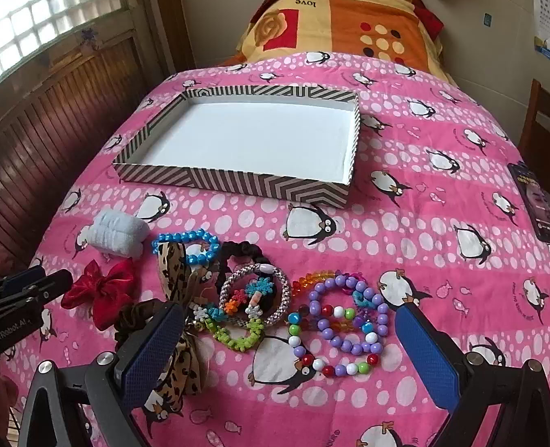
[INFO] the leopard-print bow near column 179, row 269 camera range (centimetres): 19.3
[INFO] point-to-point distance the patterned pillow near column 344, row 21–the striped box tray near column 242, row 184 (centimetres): 55.2
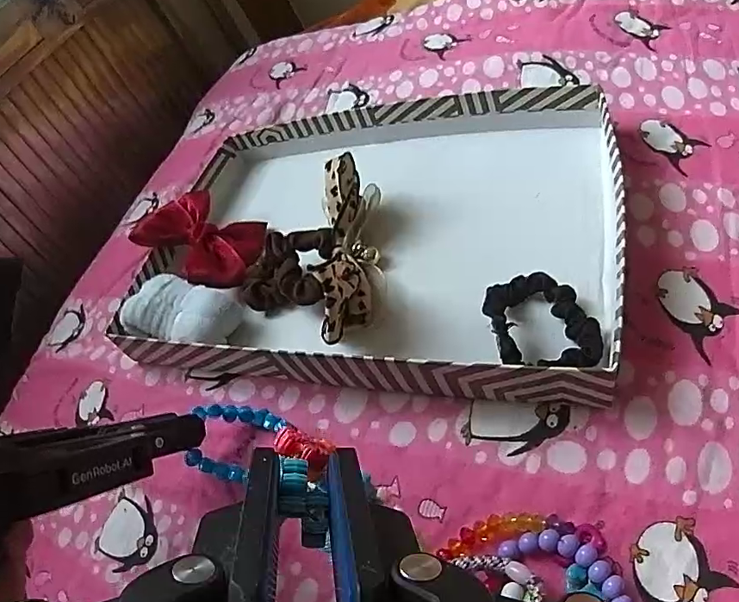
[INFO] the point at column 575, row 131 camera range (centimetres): 35.7
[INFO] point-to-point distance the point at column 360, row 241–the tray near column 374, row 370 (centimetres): 11.1
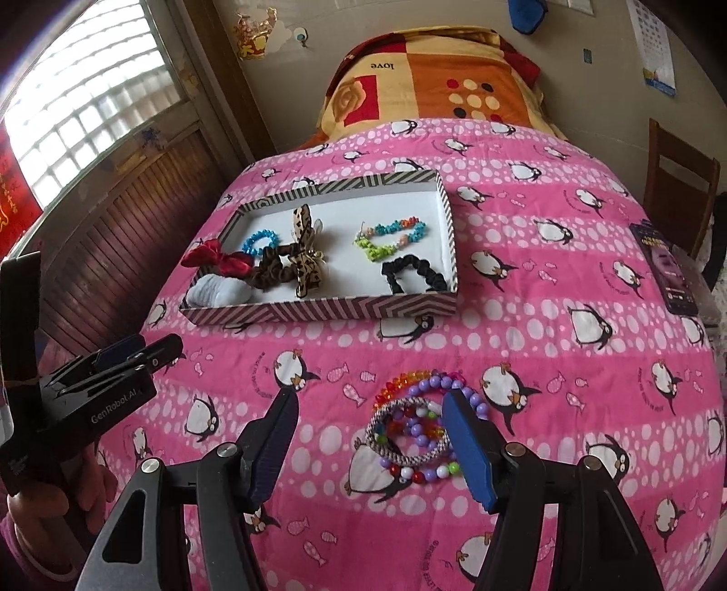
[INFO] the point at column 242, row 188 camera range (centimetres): 50.4
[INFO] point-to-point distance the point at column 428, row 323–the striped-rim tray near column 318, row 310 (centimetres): 10.4
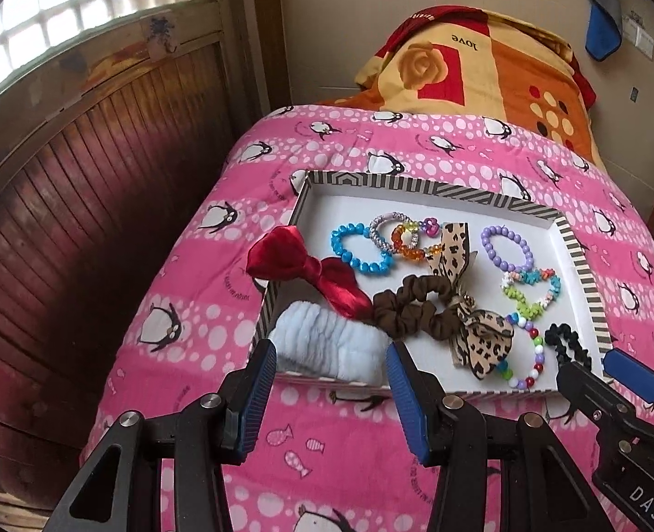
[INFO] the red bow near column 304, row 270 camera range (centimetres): 22.4
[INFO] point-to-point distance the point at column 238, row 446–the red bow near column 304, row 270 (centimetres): 16.8
